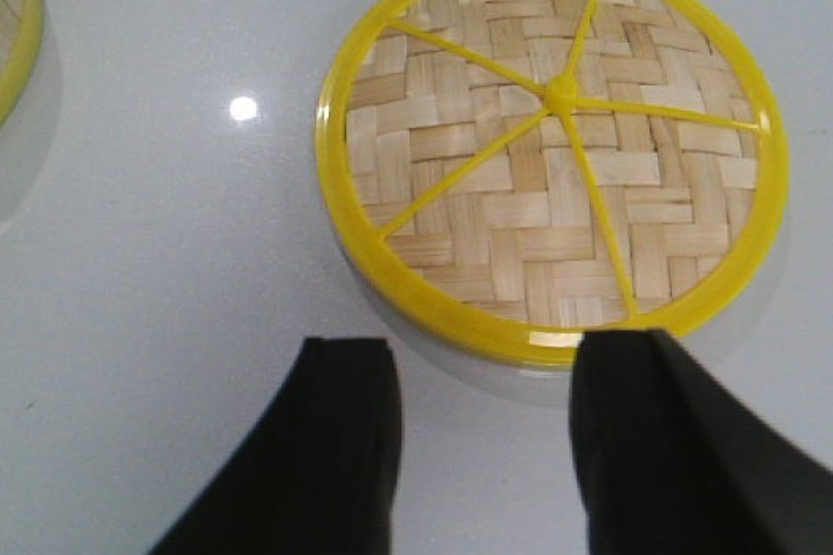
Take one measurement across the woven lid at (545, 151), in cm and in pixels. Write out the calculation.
Physical span ≈ 21.8 cm
Edges: (331, 208), (768, 94)
Apparent span = √((768 − 331)² + (208 − 94)²) = 452 px
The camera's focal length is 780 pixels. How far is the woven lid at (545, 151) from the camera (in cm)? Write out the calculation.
Distance = focal length × physical span / apparent span = 780 × 21.8 / 452 = 37.6 cm
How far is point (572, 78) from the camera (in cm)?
35.5
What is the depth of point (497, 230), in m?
0.333
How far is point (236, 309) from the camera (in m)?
0.340
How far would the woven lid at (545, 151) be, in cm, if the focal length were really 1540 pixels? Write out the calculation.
Distance = focal length × physical span / apparent span = 1540 × 21.8 / 452 = 74.3 cm
